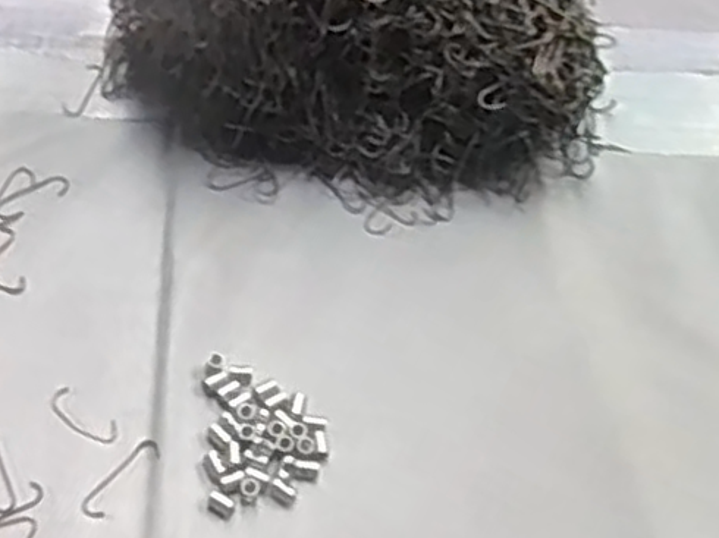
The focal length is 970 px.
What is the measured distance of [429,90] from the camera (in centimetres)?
53.4

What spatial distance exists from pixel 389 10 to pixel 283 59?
0.06 metres

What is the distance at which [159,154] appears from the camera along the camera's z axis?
549 millimetres

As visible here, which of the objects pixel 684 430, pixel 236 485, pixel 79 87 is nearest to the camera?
pixel 236 485

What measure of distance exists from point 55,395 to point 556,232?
0.29 m

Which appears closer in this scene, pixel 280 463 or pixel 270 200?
pixel 280 463

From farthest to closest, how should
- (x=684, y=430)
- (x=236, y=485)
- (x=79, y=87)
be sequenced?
(x=79, y=87) > (x=684, y=430) > (x=236, y=485)

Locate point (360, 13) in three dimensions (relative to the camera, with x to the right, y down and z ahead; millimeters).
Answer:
(0, -133, 509)

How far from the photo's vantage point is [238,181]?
0.55m

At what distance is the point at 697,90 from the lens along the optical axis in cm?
64.8

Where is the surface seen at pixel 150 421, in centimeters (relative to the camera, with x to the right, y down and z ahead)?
(-10.0, 7.3, 45.6)

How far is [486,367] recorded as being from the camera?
0.51m

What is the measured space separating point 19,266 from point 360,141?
19.8 cm

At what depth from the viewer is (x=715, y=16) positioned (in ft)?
2.33

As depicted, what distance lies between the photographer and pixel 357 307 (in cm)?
51.2

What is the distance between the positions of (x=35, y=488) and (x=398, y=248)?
231 mm

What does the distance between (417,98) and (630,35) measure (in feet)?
0.70

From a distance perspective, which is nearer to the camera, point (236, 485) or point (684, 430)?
point (236, 485)

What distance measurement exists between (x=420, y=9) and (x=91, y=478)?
0.957 feet

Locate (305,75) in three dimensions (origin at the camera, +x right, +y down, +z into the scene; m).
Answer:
(-0.029, -0.105, 0.523)

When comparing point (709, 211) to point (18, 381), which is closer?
point (18, 381)

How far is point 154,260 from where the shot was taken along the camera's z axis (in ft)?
1.66

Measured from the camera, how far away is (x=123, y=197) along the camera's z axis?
529 mm
